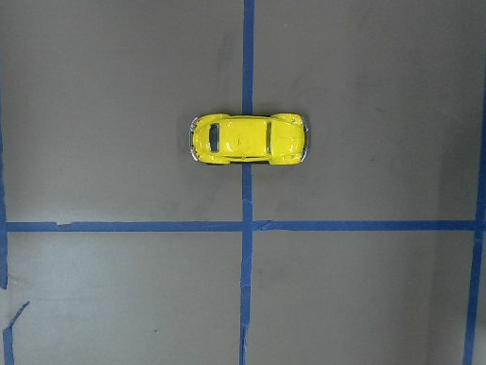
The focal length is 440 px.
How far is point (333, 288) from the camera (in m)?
0.46
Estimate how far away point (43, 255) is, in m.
0.45
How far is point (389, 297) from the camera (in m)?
0.46
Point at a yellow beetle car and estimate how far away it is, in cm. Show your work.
Pixel: (221, 137)
Endpoints: (189, 139), (308, 139)
Apparent size = 308 - 189 = 119 px
Real size ≈ 11.5 cm
Depth = focal length × real size / apparent size = 440 × 11.5 / 119 = 42.5 cm
